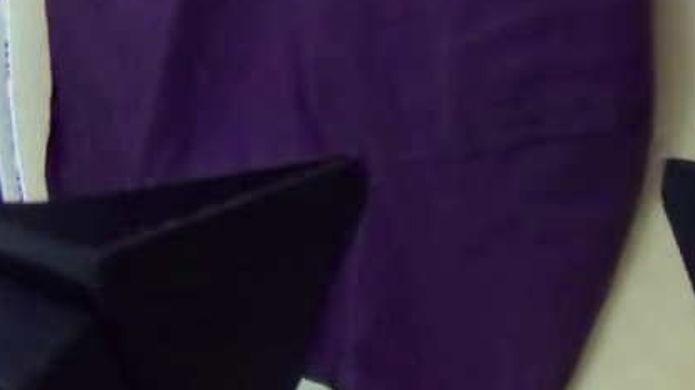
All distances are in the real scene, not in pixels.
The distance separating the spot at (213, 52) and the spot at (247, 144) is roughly two inches.
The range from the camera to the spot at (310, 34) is nine inches.
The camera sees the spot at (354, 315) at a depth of nine inches.
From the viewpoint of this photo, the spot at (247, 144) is eleven inches away.
